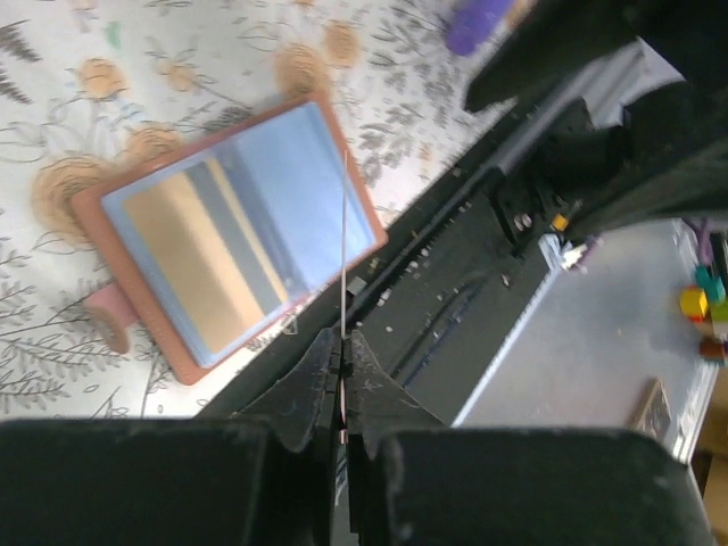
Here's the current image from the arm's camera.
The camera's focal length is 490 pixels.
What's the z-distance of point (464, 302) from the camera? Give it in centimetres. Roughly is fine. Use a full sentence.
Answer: Point (464, 302) appears at a camera distance of 39 cm.
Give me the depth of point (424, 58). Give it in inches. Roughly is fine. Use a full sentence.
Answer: Point (424, 58) appears at a camera distance of 14 in.
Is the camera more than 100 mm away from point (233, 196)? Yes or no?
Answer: yes
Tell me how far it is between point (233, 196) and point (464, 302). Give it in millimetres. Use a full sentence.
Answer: From point (233, 196) to point (464, 302) it is 209 mm.
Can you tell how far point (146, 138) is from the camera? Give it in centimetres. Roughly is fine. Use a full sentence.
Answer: The estimated depth of point (146, 138) from the camera is 23 cm.
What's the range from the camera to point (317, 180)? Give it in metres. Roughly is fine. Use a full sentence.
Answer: The distance from the camera to point (317, 180) is 0.28 m.
